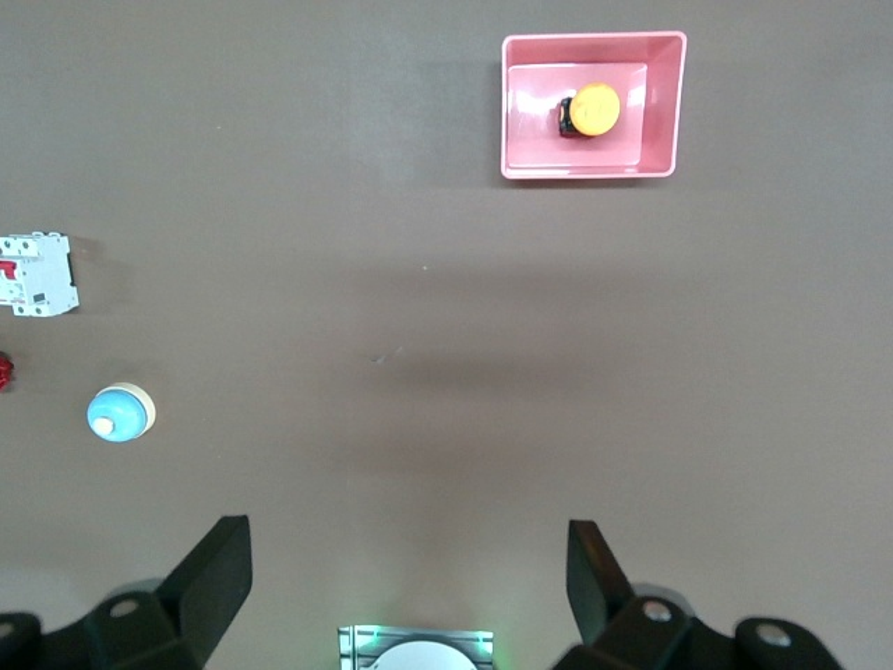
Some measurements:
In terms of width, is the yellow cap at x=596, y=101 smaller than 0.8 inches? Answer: No
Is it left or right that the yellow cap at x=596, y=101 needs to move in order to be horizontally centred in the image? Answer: Left
